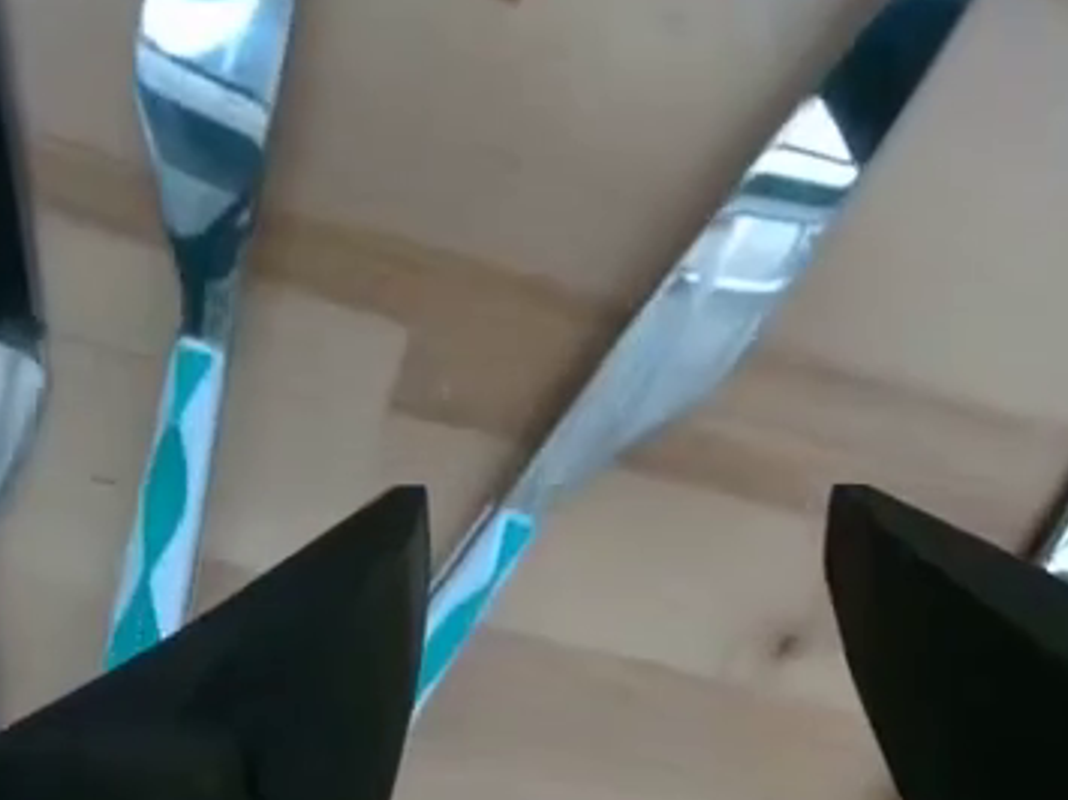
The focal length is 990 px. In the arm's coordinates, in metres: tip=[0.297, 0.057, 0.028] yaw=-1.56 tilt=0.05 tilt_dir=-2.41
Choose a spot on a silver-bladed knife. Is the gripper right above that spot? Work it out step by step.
Silver-bladed knife: at (675, 356)
Going straight down, the gripper lands at: (622, 394)
Offset right in the image ≈ 0.007 m
Offset up in the image ≈ 0.006 m
Image right, in the arm's axes = (cos(yaw), sin(yaw)) = (cos(-1.56), sin(-1.56)) = (0.011, -1.000)
Image up, in the arm's axes = (-sin(yaw), cos(yaw)) = (1.000, 0.011)
Move = offset right · image right + offset up · image up = 0.007 · (0.011, -1.000) + 0.006 · (1.000, 0.011) = (0.006, -0.007) m
Goal = tip + move = (0.297, 0.057) + (0.006, -0.007) = (0.303, 0.050) m
Distance to move = √(0.006² + (-0.007)²) = 0.009 m
Lined up (within 0.02 m)? 0.009 < 0.02, so yes
